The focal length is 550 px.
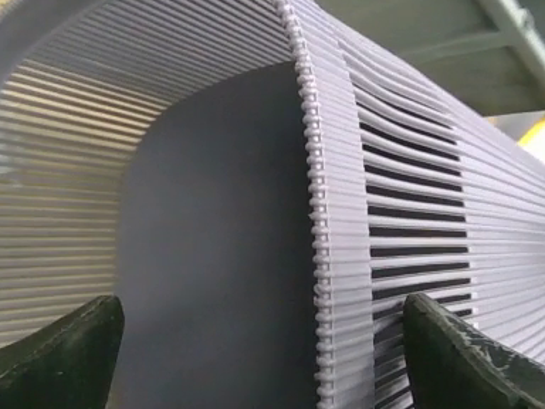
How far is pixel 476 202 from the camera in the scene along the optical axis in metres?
0.19

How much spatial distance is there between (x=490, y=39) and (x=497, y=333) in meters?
0.28

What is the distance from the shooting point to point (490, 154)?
0.689 ft

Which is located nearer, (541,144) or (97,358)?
(97,358)

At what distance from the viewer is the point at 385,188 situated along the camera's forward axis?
142 mm

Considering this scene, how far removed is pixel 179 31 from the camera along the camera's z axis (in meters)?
0.20

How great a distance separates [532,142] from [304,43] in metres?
0.40

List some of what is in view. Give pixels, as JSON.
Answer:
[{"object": "basket", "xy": [213, 266]}]

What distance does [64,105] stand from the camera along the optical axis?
0.23 metres

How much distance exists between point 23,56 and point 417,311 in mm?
164

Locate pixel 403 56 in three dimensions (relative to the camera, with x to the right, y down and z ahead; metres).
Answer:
(0.108, -0.122, 0.453)

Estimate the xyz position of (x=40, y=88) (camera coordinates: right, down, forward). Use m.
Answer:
(-0.090, -0.045, 0.216)

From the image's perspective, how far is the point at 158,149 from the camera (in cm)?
24.5

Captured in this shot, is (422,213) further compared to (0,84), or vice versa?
(0,84)

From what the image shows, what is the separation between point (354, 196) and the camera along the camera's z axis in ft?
0.40

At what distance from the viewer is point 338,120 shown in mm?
121

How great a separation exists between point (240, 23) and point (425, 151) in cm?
7.7

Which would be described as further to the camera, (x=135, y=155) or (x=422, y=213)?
(x=135, y=155)
